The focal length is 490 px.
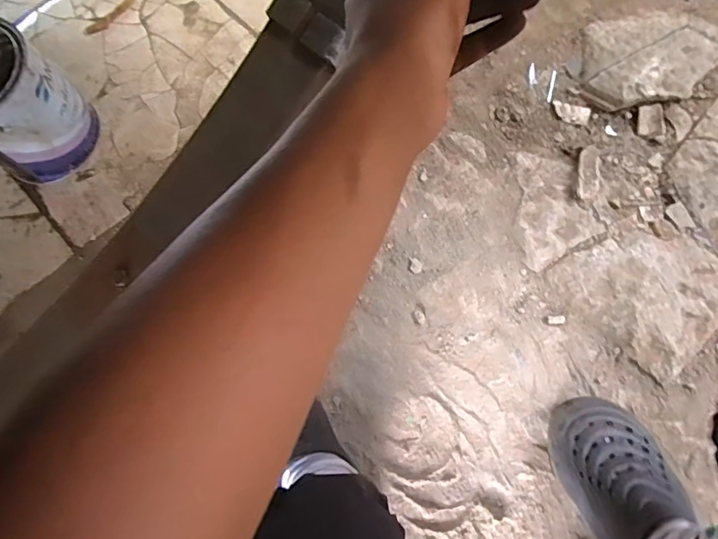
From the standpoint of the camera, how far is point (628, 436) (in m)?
0.538

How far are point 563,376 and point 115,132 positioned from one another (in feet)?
2.180

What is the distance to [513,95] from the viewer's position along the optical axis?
0.696 metres

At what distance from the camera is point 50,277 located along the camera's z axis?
614 millimetres

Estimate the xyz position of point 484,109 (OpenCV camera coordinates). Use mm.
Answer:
(174, -221, 690)

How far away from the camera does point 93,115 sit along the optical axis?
660 mm

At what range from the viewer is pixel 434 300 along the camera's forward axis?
2.024 ft

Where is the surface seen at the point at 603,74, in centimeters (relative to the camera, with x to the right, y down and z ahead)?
(33.3, -26.5, 68.2)

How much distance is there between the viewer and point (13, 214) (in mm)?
628

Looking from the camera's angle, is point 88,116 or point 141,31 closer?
point 88,116

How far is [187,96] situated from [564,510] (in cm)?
71.3

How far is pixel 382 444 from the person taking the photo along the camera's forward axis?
578 mm

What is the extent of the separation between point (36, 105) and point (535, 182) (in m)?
0.605

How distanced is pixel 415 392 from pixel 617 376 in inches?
9.55

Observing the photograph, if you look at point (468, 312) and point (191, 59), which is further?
point (191, 59)

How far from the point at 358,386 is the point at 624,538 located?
0.309 m

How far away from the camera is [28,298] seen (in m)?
0.608

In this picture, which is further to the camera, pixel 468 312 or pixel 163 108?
pixel 163 108

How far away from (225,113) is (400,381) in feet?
1.189

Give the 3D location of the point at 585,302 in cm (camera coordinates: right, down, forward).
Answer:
(27.6, 4.1, 60.3)

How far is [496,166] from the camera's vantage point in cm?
65.4
